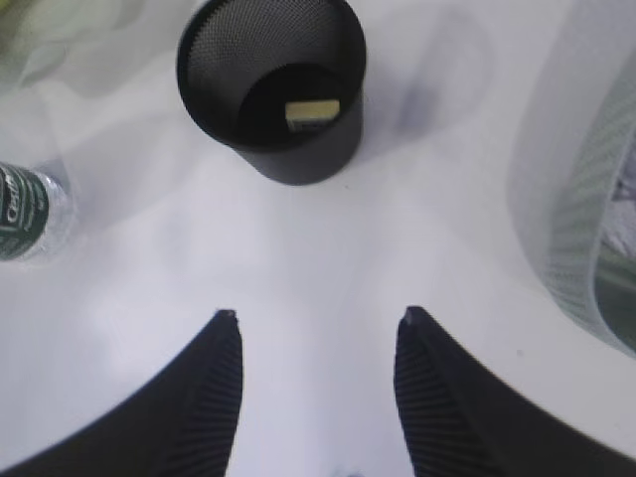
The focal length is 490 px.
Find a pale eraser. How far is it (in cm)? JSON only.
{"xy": [313, 111], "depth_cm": 27.9}
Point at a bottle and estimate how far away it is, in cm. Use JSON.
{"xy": [25, 204], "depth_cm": 27.1}
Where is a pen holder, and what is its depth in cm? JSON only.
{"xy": [270, 89], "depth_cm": 30.6}
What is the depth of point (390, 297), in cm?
29.5
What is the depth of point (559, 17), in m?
0.298
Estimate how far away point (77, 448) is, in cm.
6.5
